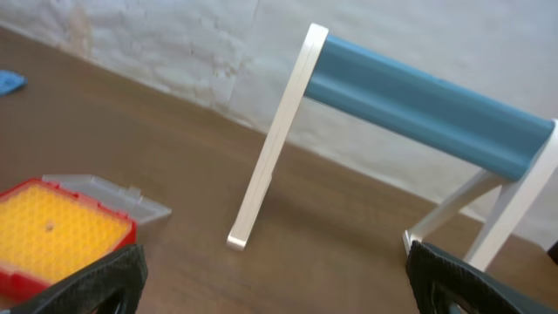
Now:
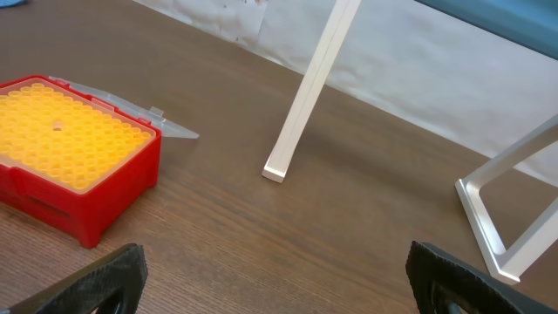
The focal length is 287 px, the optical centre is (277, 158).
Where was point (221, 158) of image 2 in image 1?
[190, 230]
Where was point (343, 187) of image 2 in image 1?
[299, 248]
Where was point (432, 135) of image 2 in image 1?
[387, 186]
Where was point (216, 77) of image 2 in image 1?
[190, 146]
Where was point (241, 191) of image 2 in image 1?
[207, 261]
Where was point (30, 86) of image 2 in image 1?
[26, 190]
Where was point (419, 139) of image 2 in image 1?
[374, 192]
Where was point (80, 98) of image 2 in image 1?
[69, 197]
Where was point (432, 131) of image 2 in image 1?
[387, 182]
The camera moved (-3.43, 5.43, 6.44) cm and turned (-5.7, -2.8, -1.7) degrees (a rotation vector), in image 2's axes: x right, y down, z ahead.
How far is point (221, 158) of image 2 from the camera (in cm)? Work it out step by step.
In image 1: (190, 230)
Lens distortion: small
With the camera's turn undone = (190, 230) rotated by (5.7, 2.8, 1.7) degrees = (205, 197)
Parallax in y = 197 − 158 = 39 px
Pixels from centre = 197 − 158 = 39 px
Depth = (focal length × move down − pixels from centre × move ahead) ÷ parallax = (287 × 5.43 − 39 × 6.44) ÷ 39 = (1558.41 − 251.16) ÷ 39 = 1307.25 ÷ 39 = 33.5 cm
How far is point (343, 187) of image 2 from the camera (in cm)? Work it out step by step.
In image 1: (299, 248)
Lens distortion: small
With the camera's turn undone = (299, 248) rotated by (5.7, 2.8, 1.7) degrees = (310, 219)
Parallax in x = 310 − 343 = -33 px
Pixels from centre = 310 − 277 = 33 px
Depth = (focal length × move right − pixels from centre × move ahead) ÷ parallax = (287 × (-3.43) − 33 × 6.44) ÷ (-33) = (-984.41 − 212.52) ÷ (-33) = -1196.93 ÷ (-33) = 36.3 cm
